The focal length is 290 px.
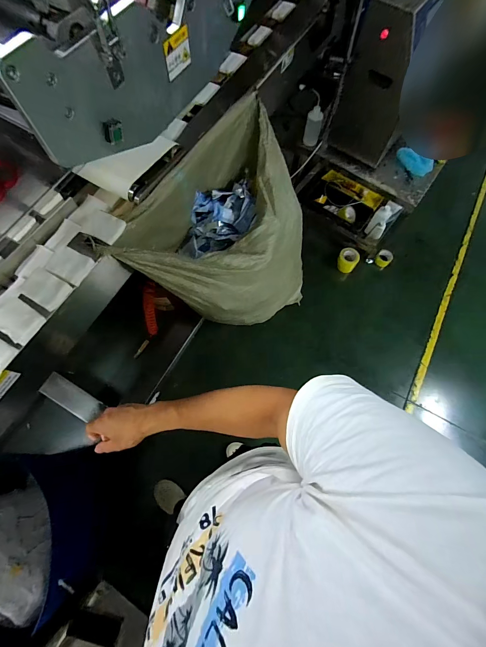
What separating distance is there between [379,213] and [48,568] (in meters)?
2.078

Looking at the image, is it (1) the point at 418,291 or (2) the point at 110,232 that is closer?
(2) the point at 110,232

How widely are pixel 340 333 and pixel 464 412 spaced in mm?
1258

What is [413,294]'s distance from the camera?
1.758 metres

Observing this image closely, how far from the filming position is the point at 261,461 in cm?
54.2

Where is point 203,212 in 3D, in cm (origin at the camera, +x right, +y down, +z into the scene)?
(-14.2, -40.2, 105.9)

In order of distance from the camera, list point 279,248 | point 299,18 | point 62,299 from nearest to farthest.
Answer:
point 62,299 < point 279,248 < point 299,18

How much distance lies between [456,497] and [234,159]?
1137mm

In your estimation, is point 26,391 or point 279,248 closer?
point 279,248

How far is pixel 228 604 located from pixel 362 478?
140mm

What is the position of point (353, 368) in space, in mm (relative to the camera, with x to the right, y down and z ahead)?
(615, 251, 1628)

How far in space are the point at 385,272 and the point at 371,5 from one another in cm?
117.4

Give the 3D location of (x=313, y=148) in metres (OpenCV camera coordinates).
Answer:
(0.351, -0.871, 1.454)

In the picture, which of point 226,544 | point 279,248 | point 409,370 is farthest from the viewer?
point 409,370

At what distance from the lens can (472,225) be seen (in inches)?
73.79

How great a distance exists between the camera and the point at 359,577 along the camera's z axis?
0.176m

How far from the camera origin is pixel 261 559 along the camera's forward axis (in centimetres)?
22.8

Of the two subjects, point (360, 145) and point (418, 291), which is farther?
point (418, 291)

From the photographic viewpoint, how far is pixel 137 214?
0.781 meters

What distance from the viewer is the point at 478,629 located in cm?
14.0

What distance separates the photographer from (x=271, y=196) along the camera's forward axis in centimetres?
97.1

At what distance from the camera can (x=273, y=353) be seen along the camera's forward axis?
1.741 m

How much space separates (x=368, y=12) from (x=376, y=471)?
1598 millimetres
